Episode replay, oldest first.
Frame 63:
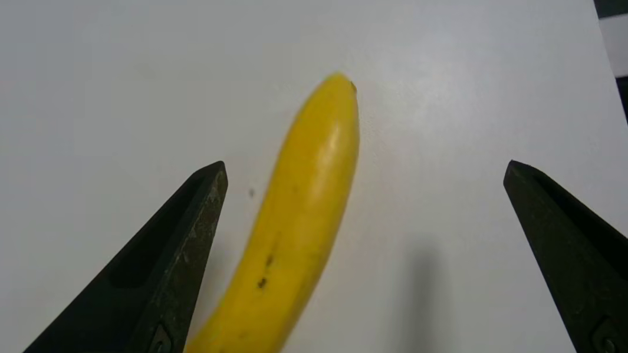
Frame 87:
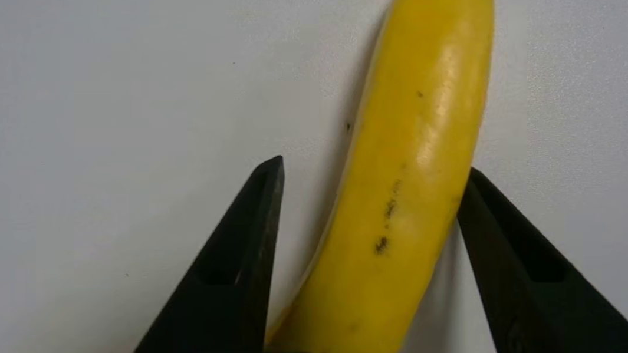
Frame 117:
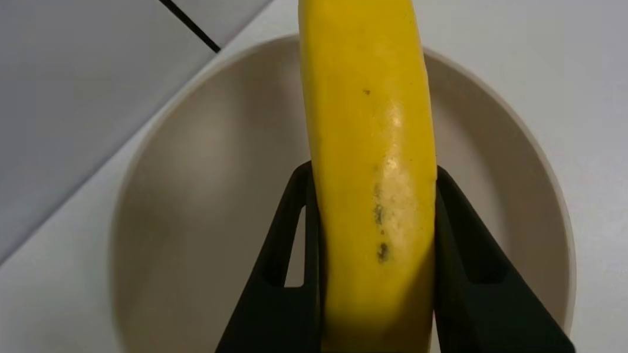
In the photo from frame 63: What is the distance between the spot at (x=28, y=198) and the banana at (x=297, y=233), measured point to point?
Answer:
148 mm.
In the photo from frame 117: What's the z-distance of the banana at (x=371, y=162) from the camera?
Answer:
85 mm.
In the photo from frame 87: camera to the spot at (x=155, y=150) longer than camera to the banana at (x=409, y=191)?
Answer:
Yes.
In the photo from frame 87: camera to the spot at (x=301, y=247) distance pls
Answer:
131 mm.
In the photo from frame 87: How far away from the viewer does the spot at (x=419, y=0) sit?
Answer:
102 mm.
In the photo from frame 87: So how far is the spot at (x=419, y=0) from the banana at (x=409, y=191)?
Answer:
53 mm.
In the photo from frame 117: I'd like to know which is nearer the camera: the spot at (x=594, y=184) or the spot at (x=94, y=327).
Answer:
The spot at (x=594, y=184).
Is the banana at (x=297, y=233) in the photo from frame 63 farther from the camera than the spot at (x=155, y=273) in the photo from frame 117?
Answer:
No.
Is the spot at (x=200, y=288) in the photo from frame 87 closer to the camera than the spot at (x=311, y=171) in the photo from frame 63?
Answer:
Yes.
